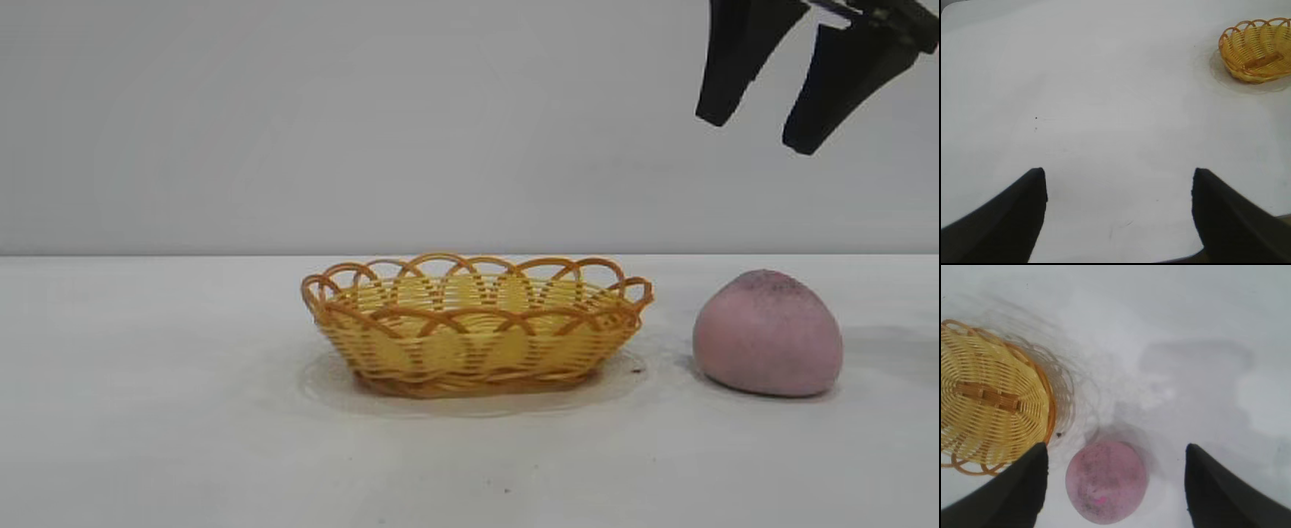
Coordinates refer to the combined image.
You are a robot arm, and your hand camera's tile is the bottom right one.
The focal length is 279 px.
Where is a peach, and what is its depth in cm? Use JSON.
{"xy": [1106, 481], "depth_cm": 19.9}
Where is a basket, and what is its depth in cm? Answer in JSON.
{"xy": [993, 402], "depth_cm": 26.3}
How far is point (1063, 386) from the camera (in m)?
0.254
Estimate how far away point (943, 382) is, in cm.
26.9
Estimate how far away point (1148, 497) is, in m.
0.237
